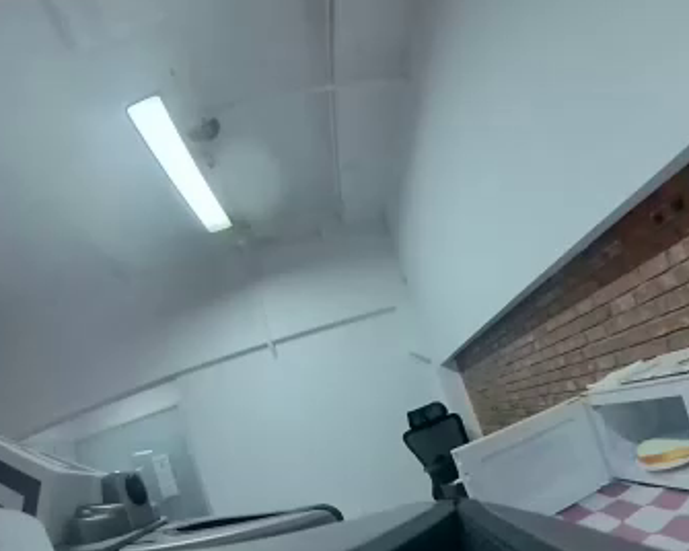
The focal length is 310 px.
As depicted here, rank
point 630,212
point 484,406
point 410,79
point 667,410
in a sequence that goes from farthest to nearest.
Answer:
1. point 484,406
2. point 410,79
3. point 630,212
4. point 667,410

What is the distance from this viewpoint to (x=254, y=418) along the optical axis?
9.051ft

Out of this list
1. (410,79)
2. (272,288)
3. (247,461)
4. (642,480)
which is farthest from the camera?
(272,288)

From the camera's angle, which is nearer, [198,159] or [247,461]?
[198,159]

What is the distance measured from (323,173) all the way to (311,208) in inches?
18.79

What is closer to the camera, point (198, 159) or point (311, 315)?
point (198, 159)

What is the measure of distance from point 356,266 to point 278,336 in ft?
3.361

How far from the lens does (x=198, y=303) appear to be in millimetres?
3291

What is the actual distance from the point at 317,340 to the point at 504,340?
1.834 metres

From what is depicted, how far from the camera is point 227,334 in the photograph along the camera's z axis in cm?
312.2

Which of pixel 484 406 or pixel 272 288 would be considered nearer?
pixel 484 406

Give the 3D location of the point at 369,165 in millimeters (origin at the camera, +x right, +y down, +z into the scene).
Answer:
(178, -949, 2763)

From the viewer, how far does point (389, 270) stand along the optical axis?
3237 millimetres

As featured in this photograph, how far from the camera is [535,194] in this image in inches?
36.83

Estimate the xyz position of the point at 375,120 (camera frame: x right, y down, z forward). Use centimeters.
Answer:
(17.0, -114.7, 231.3)

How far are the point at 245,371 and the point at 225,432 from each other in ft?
1.945

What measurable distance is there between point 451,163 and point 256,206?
2019 millimetres

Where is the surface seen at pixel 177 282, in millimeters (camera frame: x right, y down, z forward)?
(-1761, 23, 3418)

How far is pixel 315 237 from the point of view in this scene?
136.89 inches

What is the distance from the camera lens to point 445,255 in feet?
6.327

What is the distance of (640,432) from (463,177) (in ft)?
4.386

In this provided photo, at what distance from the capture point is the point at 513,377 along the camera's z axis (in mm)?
1584

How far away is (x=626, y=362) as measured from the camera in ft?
2.373
